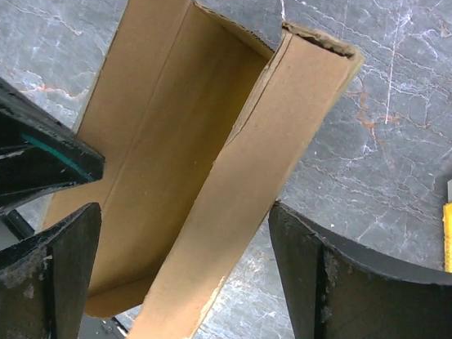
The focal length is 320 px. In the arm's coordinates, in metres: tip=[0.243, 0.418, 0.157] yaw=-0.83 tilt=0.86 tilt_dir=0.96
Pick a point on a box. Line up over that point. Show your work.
Box: pixel (202, 121)
Spot straight below the gripper: (184, 210)
Gap right in the image: about -0.001 m
Gap up in the image: about 0.047 m
Image right, in the arm's axes = (cos(yaw), sin(yaw)) = (cos(-0.83), sin(-0.83)) = (0.675, -0.738)
Image up, in the arm's axes = (-sin(yaw), cos(yaw)) = (0.738, 0.675)
Move = gap right * image right + gap up * image up = -0.001 * (0.675, -0.738) + 0.047 * (0.738, 0.675) = (0.034, 0.032) m
New position = tip + move = (0.243, 0.418) + (0.034, 0.032) = (0.277, 0.450) m
Length of the move = sqrt(0.034^2 + 0.032^2) = 0.047 m
Lined up before moving (within 0.02 m)? 0.047 >= 0.02, so no
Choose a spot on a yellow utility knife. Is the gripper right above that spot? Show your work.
Yellow utility knife: pixel (447, 209)
Spot straight below the gripper: (184, 210)
Gap right in the image: about 0.171 m
Gap up in the image: about -0.016 m
Image right, in the arm's axes = (cos(yaw), sin(yaw)) = (cos(-0.83), sin(-0.83)) = (0.675, -0.738)
Image up, in the arm's axes = (-sin(yaw), cos(yaw)) = (0.738, 0.675)
Move = gap right * image right + gap up * image up = 0.171 * (0.675, -0.738) + (-0.016) * (0.738, 0.675) = (0.104, -0.137) m
New position = tip + move = (0.243, 0.418) + (0.104, -0.137) = (0.347, 0.281) m
Length of the move = sqrt(0.104^2 + (-0.137)^2) = 0.172 m
Lined up (within 0.02 m)? 0.172 >= 0.02, so no
